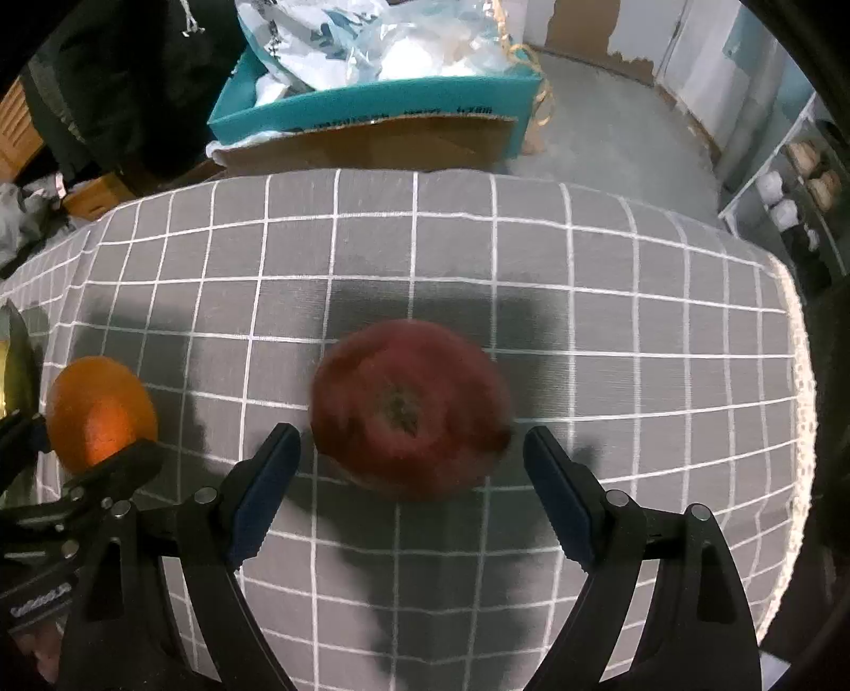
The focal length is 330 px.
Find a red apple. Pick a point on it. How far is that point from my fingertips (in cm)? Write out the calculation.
Where the fingertips would meet: pixel (413, 434), depth ≈ 12.9 cm
Red apple: pixel (411, 411), depth ≈ 8.9 cm
Forward = object depth - fingertip depth = 8.9 - 12.9 = -4.0 cm
Right of the fingertips ≈ -0.1 cm
Down from the fingertips ≈ -1.8 cm
Straight-line distance = sqrt(forward^2 + right^2 + down^2) = sqrt((-4.0)^2 + (-0.1)^2 + (-1.8)^2) = 4.4 cm
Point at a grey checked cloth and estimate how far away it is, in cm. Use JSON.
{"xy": [636, 329], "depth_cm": 14.4}
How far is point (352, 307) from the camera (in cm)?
15.4
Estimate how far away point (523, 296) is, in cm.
15.0
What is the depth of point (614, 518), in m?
0.06
